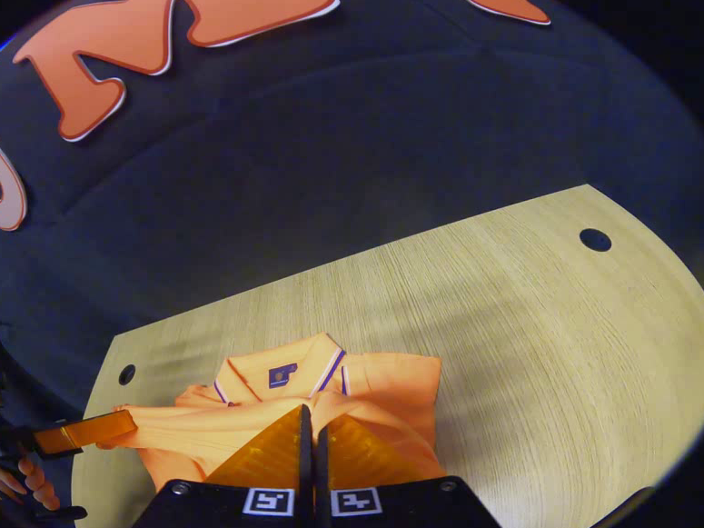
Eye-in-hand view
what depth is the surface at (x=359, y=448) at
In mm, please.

91 millimeters

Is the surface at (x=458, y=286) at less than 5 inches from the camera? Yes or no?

no

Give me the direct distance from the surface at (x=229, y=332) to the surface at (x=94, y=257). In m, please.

0.253 meters

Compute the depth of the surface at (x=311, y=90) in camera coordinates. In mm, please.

241 millimeters

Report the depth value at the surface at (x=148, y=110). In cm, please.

20.1 centimeters

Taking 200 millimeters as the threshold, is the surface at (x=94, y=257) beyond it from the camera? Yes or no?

yes

